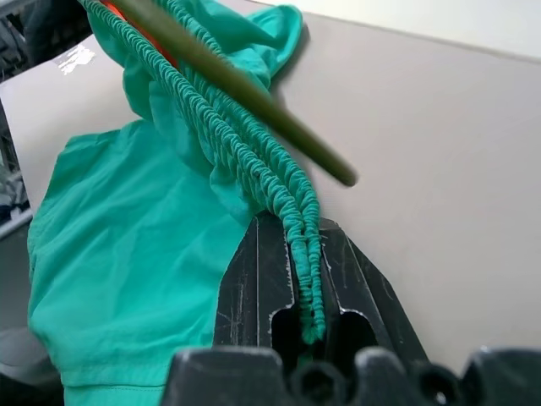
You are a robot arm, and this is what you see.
the spot at pixel [241, 177] z distance from camera = 90 mm
sensor-to-spot at pixel [77, 50] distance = 557 mm
the spot at pixel [286, 194] range from camera = 77 mm
the spot at pixel [305, 230] depth from viewpoint = 71 mm
the spot at pixel [305, 230] to the spot at pixel [77, 50] straight line = 640 mm
the spot at pixel [230, 23] depth (from camera) = 328 mm
